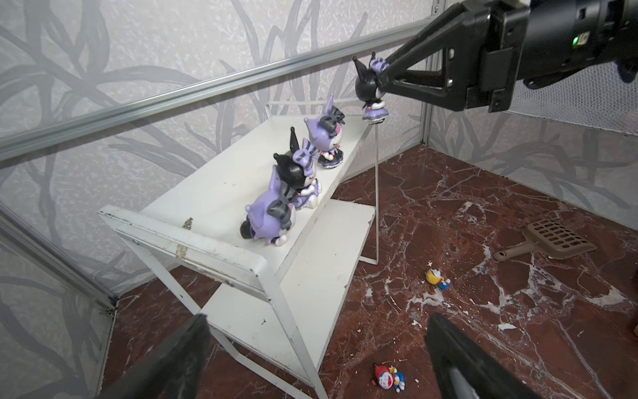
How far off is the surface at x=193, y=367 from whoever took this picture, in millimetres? around 84 millimetres
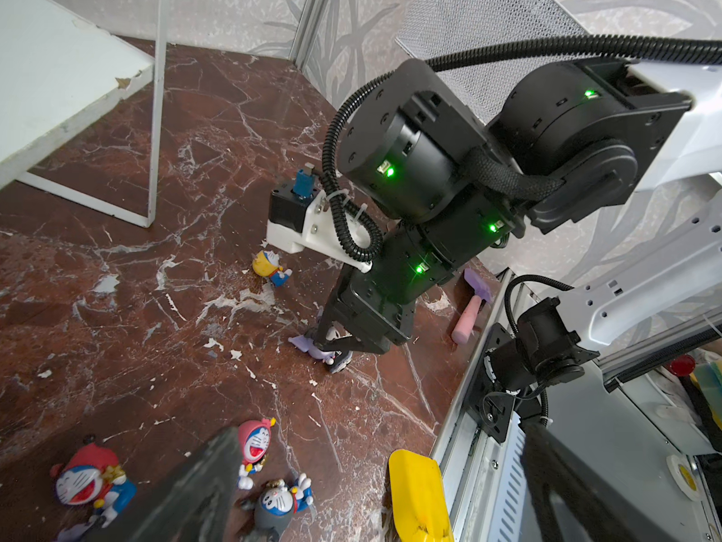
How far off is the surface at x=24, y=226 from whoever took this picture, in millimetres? around 284 millimetres
